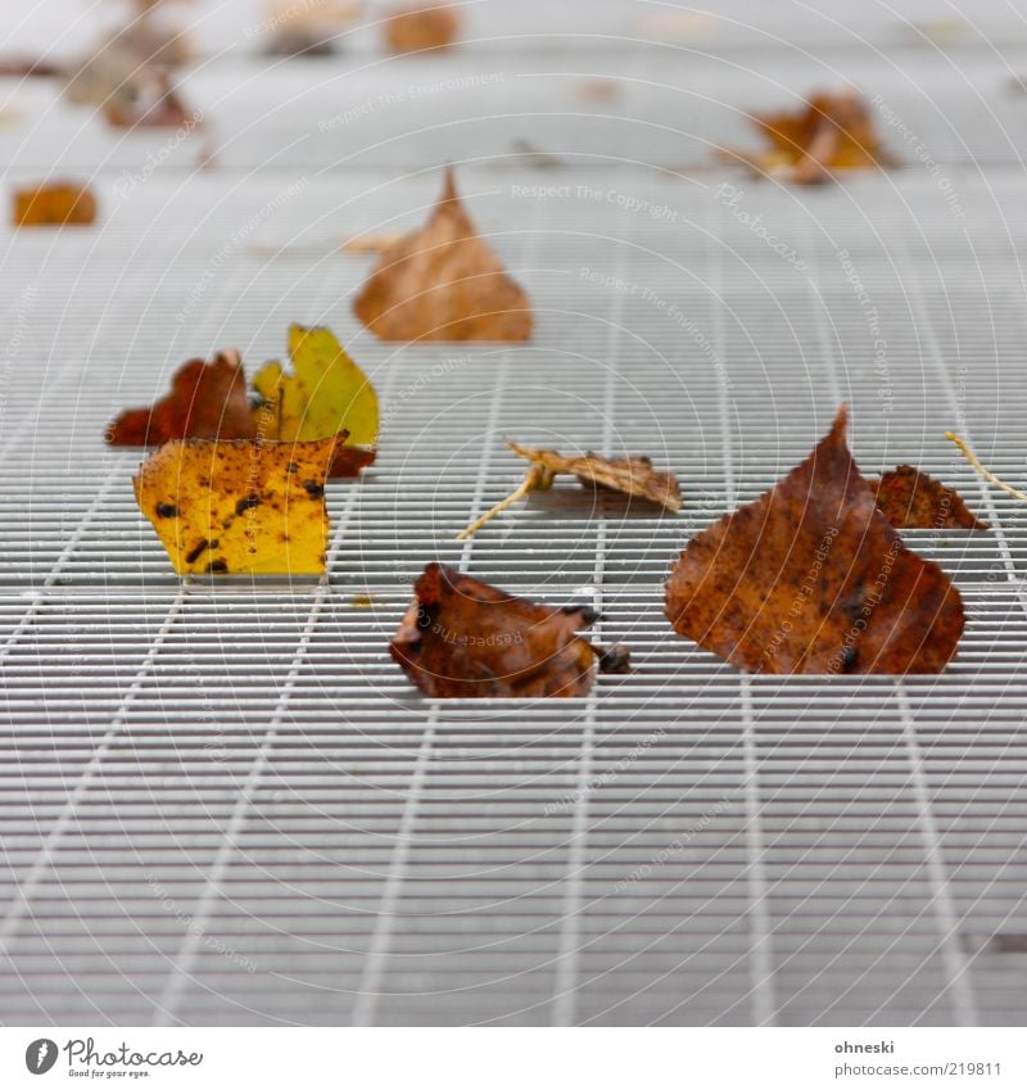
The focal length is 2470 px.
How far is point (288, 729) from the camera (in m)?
0.406
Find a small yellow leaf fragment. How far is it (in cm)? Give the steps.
Pixel: (238, 503)
Endpoints: (138, 498), (325, 511)
Apparent span = sqrt((325 - 138)^2 + (511 - 498)^2) = 187 px
True span ≈ 3.4 cm
Depth = focal length * true span / apparent span = 2470 * 3.4 / 187 = 44.9 cm
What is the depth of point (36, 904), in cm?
36.9
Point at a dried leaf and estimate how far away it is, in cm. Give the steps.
Pixel: (815, 580)
Endpoints: (679, 560), (962, 606)
Apparent span = sqrt((962 - 679)^2 + (606 - 560)^2) = 287 px
True span ≈ 4.9 cm
Depth = focal length * true span / apparent span = 2470 * 4.9 / 287 = 42.2 cm
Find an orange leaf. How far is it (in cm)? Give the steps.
Pixel: (494, 641)
Endpoints: (399, 625), (625, 666)
Apparent span = sqrt((625 - 399)^2 + (666 - 625)^2) = 230 px
True span ≈ 3.9 cm
Depth = focal length * true span / apparent span = 2470 * 3.9 / 230 = 41.9 cm
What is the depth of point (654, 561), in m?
0.461
